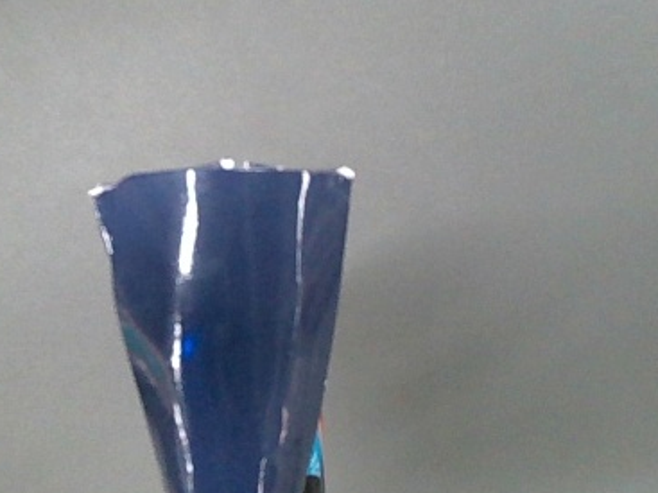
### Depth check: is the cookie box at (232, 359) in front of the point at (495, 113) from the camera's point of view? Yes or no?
yes

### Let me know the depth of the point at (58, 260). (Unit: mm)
503 mm

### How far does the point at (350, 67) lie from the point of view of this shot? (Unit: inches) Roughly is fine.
20 in

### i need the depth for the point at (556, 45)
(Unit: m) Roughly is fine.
0.50 m

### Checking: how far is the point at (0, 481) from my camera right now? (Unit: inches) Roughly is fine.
20 in

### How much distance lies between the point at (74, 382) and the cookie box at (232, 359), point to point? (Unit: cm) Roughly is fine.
44 cm

